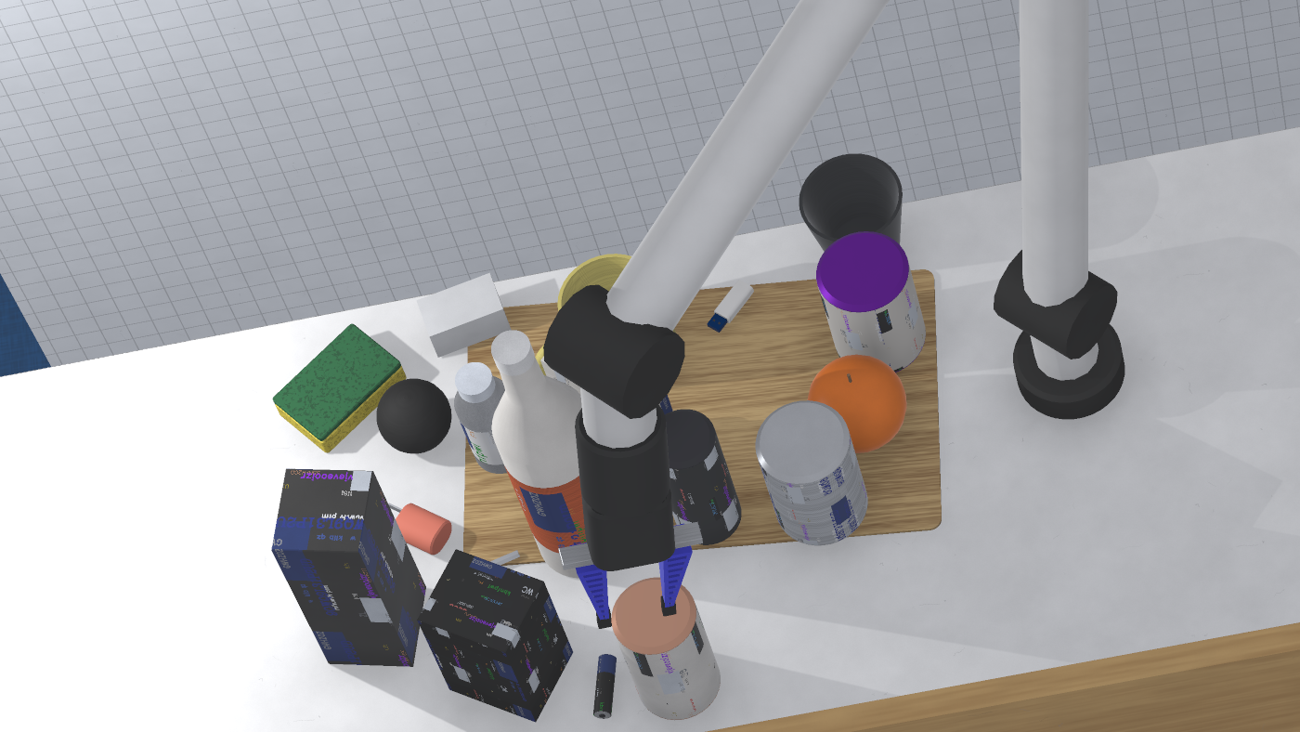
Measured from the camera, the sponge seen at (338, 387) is 4.28m away.
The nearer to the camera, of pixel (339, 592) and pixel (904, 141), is pixel (339, 592).
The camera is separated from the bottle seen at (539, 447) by 4.01m.
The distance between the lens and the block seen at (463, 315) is 4.28m.
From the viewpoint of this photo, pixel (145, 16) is 4.52m away.
